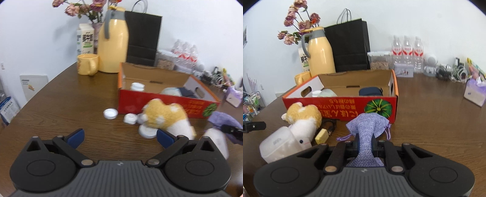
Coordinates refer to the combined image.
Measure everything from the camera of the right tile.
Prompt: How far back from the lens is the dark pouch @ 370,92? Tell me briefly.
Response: Roughly 0.334 meters from the viewpoint.

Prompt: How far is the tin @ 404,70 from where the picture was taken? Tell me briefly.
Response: About 0.527 meters.

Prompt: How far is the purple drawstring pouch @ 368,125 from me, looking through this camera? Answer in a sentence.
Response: The camera is 0.132 meters from the purple drawstring pouch @ 368,125.

